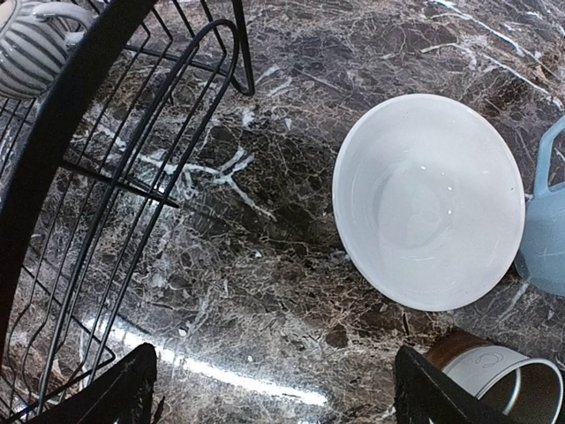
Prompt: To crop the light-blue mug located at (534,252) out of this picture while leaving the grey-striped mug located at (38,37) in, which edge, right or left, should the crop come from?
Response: right

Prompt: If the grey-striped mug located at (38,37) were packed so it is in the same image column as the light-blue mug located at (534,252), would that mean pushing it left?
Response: no

